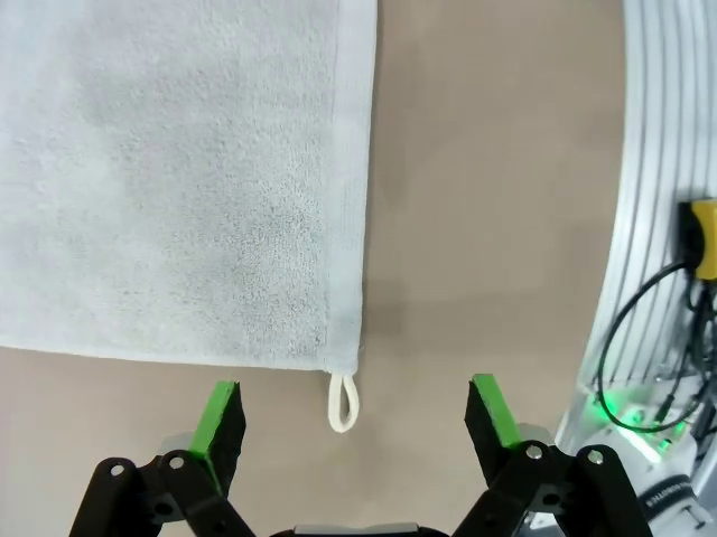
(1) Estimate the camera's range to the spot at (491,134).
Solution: 176 mm
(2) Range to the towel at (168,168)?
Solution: 169 mm
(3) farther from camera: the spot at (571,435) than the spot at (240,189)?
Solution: yes
